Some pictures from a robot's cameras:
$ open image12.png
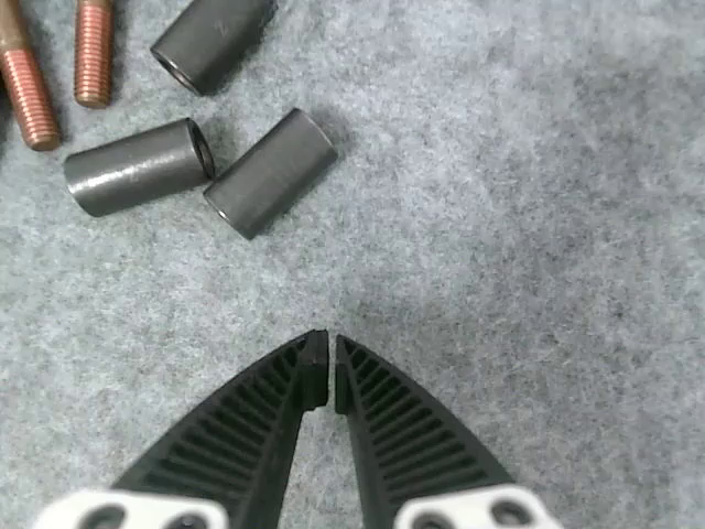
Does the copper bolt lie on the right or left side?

left

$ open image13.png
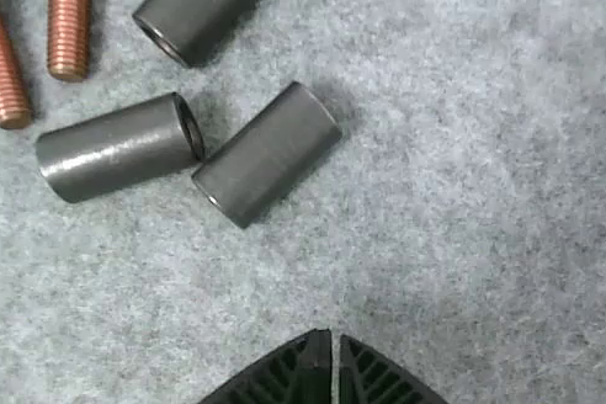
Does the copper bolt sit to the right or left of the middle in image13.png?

left

